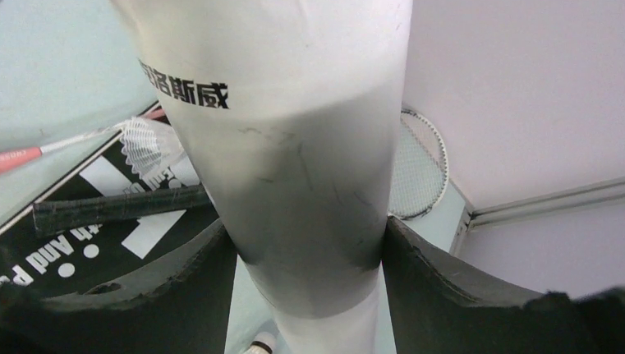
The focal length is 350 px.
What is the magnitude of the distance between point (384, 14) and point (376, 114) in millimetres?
22

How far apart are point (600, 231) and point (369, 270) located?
62.5cm

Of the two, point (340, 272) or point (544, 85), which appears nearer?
point (340, 272)

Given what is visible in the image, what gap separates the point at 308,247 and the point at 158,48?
6.4 cm

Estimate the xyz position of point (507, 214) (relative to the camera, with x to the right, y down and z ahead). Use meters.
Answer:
(0.400, 0.078, 0.725)

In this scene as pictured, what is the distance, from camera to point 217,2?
0.181 ft

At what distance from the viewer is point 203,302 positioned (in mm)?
98

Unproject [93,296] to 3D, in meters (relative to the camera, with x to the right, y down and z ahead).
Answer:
(-0.043, 0.023, 0.068)

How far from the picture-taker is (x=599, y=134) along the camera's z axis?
556 mm

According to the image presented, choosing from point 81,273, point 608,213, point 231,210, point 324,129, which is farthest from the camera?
point 608,213

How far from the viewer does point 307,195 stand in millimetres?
87

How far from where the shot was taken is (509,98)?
1.931 ft

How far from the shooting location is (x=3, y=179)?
12.43 inches

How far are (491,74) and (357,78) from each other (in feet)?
1.969

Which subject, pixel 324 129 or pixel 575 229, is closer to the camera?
pixel 324 129

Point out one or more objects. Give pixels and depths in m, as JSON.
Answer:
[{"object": "white tube", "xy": [288, 104], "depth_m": 0.068}, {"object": "shuttlecock", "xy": [146, 149], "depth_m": 0.386}]

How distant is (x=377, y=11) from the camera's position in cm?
6.3

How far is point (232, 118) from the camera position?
7.1 centimetres
